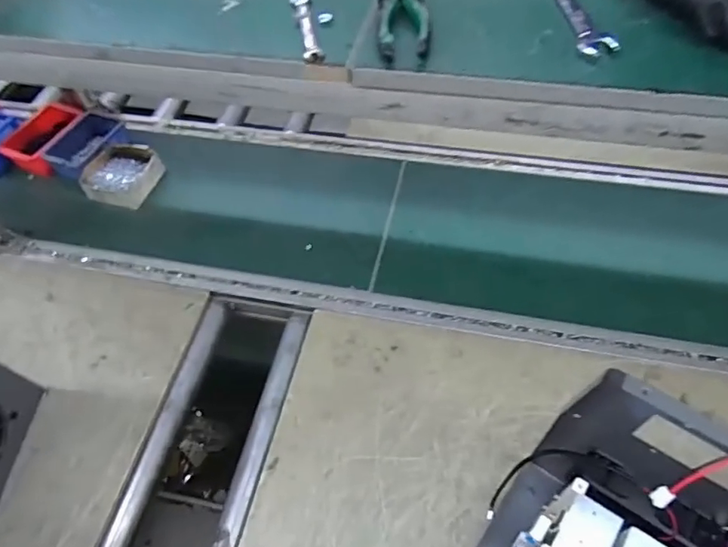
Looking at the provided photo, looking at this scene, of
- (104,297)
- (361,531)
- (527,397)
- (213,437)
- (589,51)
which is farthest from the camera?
(213,437)

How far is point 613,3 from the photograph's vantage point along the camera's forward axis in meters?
0.515

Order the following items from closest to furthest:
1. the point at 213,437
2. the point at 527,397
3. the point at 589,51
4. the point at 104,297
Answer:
the point at 589,51 < the point at 527,397 < the point at 104,297 < the point at 213,437

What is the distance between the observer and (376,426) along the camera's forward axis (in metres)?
0.692

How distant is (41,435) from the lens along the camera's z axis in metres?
0.721

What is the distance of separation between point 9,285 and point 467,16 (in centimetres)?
81.9

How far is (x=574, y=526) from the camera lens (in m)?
0.476

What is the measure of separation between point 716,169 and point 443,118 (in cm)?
71.3

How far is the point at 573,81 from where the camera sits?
464 mm

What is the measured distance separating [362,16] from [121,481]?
641mm

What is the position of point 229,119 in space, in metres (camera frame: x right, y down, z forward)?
(-0.284, -0.325, 1.114)

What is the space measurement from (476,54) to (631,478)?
1.419ft

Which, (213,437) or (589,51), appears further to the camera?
(213,437)

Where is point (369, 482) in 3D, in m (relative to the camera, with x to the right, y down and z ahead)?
(0.007, 0.270, 0.653)

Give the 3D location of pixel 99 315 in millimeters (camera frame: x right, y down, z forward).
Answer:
(-419, 69, 826)

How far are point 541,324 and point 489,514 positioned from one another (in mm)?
283

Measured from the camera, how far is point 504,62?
48.4 centimetres

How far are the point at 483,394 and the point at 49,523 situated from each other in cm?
59.3

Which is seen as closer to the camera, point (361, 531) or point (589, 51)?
point (589, 51)

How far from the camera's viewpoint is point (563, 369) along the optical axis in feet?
2.321

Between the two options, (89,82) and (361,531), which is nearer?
(89,82)

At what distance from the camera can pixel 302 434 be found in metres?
0.693

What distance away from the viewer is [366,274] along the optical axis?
0.833 meters
